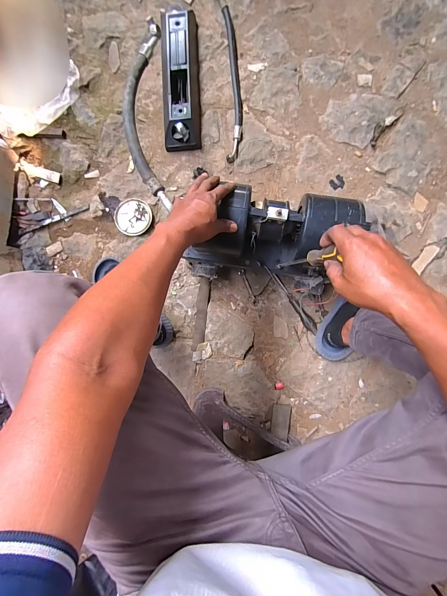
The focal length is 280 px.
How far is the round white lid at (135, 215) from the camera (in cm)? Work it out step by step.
Edge pixels: (113, 217), (152, 217)
Real size ≈ 11.4 cm
Apparent size = 152 − 113 = 39 px
Depth = focal length × real size / apparent size = 280 × 11.4 / 39 = 81.8 cm
